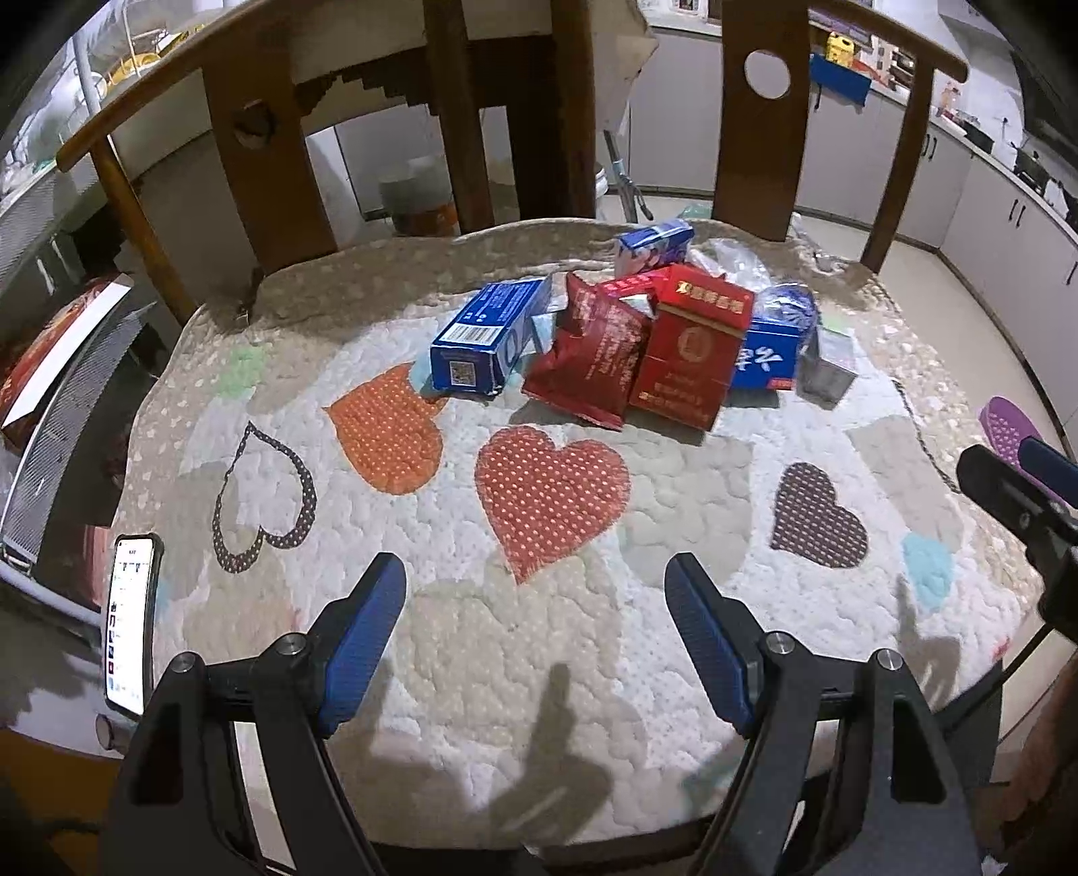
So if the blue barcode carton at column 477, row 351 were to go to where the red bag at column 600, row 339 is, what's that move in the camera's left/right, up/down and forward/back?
75 mm to the right, then 2 mm up, then 22 mm back
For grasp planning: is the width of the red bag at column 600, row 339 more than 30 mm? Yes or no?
Yes
